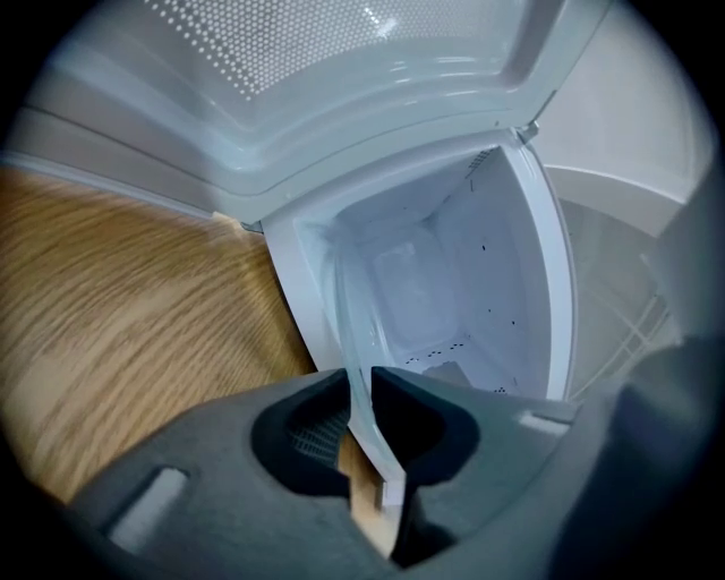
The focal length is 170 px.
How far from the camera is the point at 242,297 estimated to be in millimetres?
109

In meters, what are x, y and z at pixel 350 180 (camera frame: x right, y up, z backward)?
(-0.008, 0.073, -0.106)

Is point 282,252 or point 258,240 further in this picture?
point 258,240

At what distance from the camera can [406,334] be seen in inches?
15.64

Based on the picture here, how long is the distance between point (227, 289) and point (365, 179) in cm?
12.1

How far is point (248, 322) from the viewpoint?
0.350ft

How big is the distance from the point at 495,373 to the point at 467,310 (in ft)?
0.454

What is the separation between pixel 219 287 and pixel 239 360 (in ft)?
0.160

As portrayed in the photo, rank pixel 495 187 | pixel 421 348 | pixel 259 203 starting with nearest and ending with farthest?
pixel 259 203 → pixel 495 187 → pixel 421 348

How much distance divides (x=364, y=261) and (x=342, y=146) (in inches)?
11.66

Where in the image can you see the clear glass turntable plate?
[354,340]

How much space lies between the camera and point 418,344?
15.16 inches

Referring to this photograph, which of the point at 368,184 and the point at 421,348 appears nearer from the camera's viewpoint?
the point at 368,184

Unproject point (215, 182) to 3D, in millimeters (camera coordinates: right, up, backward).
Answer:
(-75, 54, -64)

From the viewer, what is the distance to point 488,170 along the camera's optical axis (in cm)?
11.3

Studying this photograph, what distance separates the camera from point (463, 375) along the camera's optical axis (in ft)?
0.811

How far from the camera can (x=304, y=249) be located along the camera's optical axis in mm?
123

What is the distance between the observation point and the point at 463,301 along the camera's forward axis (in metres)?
0.323
